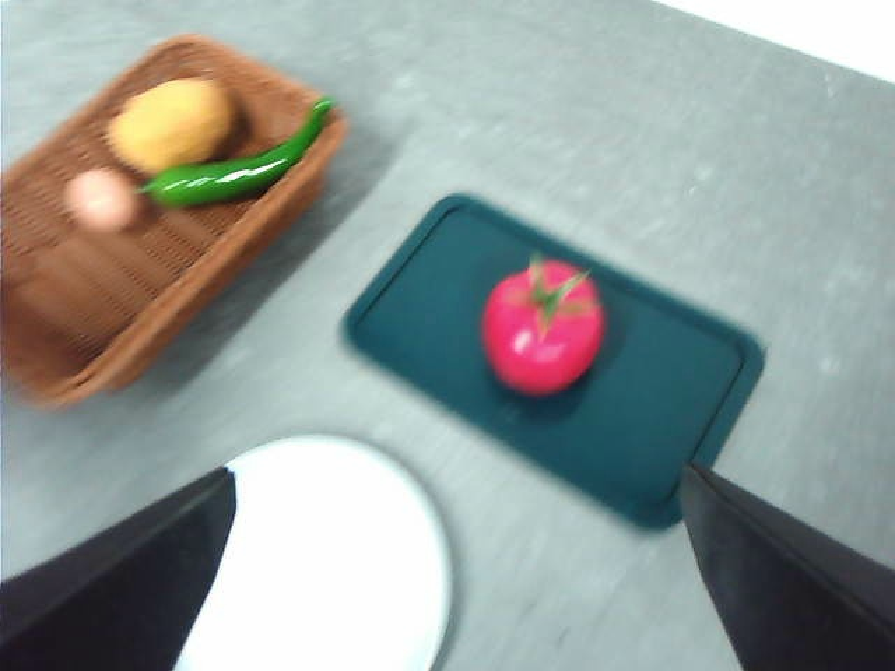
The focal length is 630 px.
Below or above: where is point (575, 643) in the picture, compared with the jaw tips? below
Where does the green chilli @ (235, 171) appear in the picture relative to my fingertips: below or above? above
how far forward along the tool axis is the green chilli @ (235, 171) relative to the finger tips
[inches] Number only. 15.4
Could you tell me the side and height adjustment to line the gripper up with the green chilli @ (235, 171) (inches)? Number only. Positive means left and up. (+6.7, +0.5)
